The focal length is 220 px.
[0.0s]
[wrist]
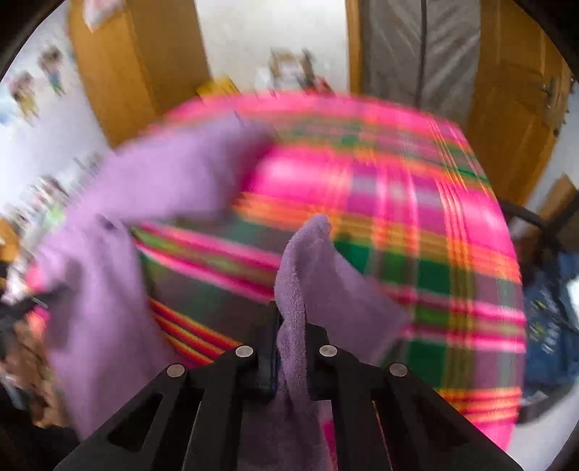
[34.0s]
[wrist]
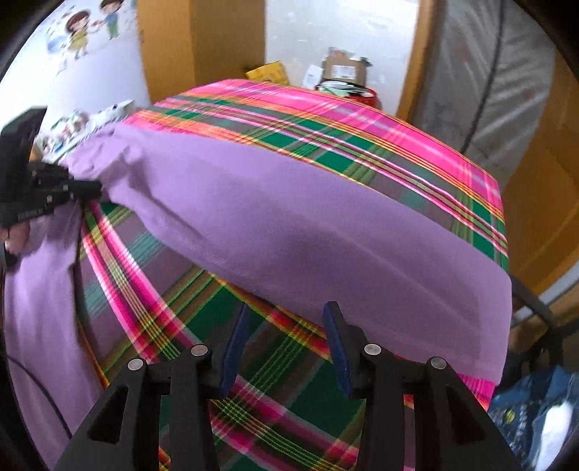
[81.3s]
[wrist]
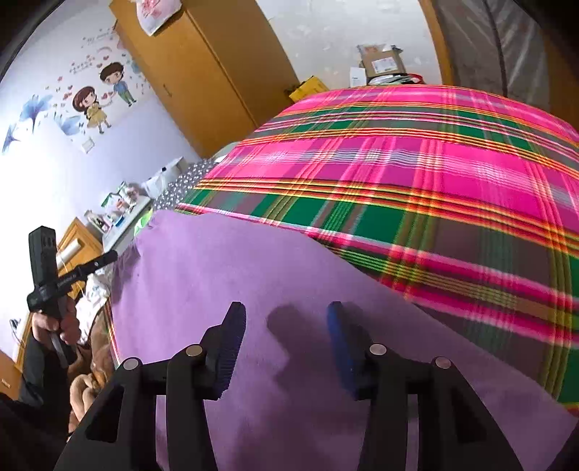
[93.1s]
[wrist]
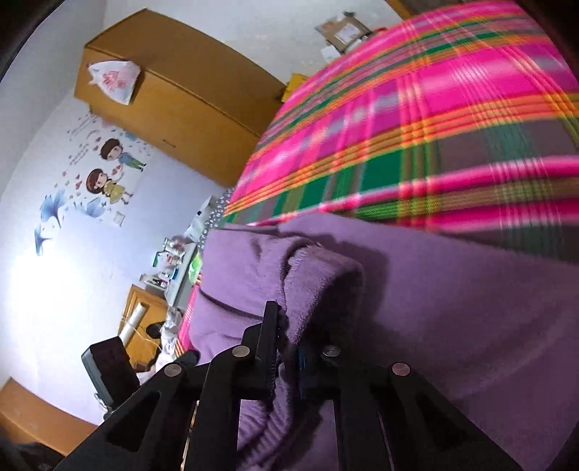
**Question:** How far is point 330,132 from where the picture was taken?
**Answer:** It's 24.2 cm away.

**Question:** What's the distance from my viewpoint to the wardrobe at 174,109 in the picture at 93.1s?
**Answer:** About 95.6 cm from the camera.

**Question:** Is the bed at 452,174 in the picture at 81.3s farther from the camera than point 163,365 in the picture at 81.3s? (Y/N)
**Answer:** Y.

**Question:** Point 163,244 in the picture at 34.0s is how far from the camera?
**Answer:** Approximately 16.4 cm.

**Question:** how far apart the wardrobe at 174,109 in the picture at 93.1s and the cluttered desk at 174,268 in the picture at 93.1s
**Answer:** ~100.2 cm

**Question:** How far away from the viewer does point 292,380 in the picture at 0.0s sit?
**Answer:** About 7.5 cm from the camera.

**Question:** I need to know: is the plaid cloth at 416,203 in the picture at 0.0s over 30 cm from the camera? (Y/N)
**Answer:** N.

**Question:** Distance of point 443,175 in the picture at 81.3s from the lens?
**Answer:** Roughly 16.9 cm.

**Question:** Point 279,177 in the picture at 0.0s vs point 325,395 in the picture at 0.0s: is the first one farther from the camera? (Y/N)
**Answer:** Y.

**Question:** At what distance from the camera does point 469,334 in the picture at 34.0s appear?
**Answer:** Roughly 11.9 cm.

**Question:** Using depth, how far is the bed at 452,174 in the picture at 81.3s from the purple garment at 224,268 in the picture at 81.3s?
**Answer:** Just about 23.2 cm.

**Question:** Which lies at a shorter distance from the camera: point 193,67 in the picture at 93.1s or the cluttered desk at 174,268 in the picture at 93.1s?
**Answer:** Point 193,67 in the picture at 93.1s, I think.

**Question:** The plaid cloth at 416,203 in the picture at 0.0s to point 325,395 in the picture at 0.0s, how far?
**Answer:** About 22.2 cm.

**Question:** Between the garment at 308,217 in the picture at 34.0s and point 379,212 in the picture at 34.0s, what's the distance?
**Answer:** It's about 6.5 cm.

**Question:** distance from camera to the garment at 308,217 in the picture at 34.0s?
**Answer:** It's roughly 17.7 cm from the lens.

